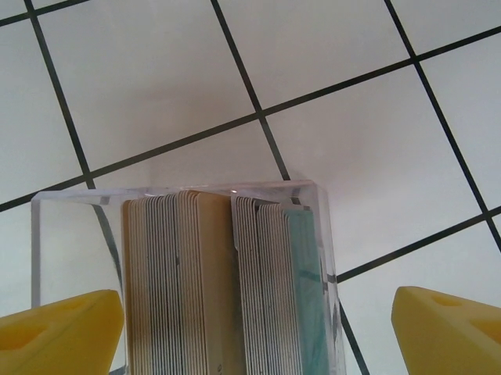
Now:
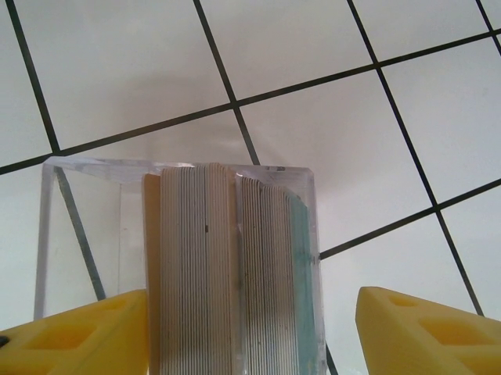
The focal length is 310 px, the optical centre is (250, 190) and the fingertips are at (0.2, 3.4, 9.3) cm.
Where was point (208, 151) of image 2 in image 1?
[233, 164]
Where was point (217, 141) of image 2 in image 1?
[242, 153]
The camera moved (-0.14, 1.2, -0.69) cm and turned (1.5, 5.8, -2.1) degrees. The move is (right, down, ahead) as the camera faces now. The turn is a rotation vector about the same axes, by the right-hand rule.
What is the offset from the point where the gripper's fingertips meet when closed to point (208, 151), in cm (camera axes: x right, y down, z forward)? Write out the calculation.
In image 1: (233, 164)
Lens distortion: small
With the camera's turn undone = (233, 164) rotated by (-1.5, -5.8, 2.1) degrees = (202, 171)
Shift in y = 171 − 151 = 20 px
Pixels from centre = 171 − 190 = -19 px
Depth = (focal length × move down − pixels from centre × move ahead) ÷ shift = (310 × 1.2 − (-19) × (-0.69)) ÷ 20 = (372 − 13.11) ÷ 20 = 358.89 ÷ 20 = 17.9 cm
Right of the camera = (x − centre x) × depth ÷ focal length = (208 − 250) × 17.9 ÷ 310 = -2.4 cm
Down from the camera = (y − centre y) × depth ÷ focal length = (151 − 190) × 17.9 ÷ 310 = -2.3 cm
From the fingertips = (right, down, depth) − fingertips = (-2.4, -2.3, 17.9) − (0.2, 3.4, 9.3) = (-2.6, -5.7, 8.6) cm
Between the fingers? no
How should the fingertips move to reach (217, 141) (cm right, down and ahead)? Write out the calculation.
In image 1: (242, 153)
Lens distortion: small
With the camera's turn undone = (242, 153) rotated by (-1.5, -5.8, 2.1) degrees = (212, 160)
Shift in y = 160 − 141 = 19 px
Pixels from centre = 160 − 190 = -30 px
Depth = (focal length × move down − pixels from centre × move ahead) ÷ shift = (310 × 1.2 − (-30) × (-0.69)) ÷ 19 = (372 − 20.7) ÷ 19 = 351.3 ÷ 19 = 18.5 cm
Right of the camera = (x − centre x) × depth ÷ focal length = (217 − 250) × 18.5 ÷ 310 = -2.0 cm
Down from the camera = (y − centre y) × depth ÷ focal length = (141 − 190) × 18.5 ÷ 310 = -2.9 cm
From the fingertips = (right, down, depth) − fingertips = (-2.0, -2.9, 18.5) − (0.2, 3.4, 9.3) = (-2.2, -6.3, 9.2) cm
Between the fingers? no
